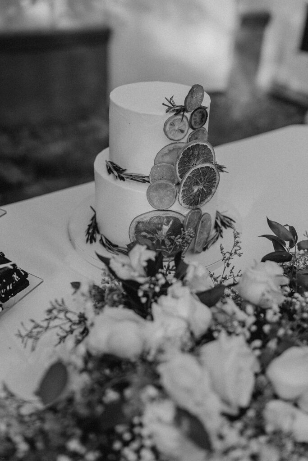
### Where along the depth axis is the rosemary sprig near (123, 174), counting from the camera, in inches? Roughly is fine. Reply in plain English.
Looking through the camera, the rosemary sprig near (123, 174) is about 46 inches away.

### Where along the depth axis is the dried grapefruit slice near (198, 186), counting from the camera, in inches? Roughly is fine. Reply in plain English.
Looking through the camera, the dried grapefruit slice near (198, 186) is about 46 inches away.

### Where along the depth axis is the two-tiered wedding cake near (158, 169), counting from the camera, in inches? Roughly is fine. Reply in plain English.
Looking through the camera, the two-tiered wedding cake near (158, 169) is about 45 inches away.

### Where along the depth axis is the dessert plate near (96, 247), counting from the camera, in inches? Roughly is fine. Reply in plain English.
Looking through the camera, the dessert plate near (96, 247) is about 49 inches away.

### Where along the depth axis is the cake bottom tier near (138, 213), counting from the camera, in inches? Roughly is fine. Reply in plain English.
Looking through the camera, the cake bottom tier near (138, 213) is about 46 inches away.

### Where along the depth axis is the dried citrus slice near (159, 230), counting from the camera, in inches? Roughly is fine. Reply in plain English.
Looking through the camera, the dried citrus slice near (159, 230) is about 46 inches away.

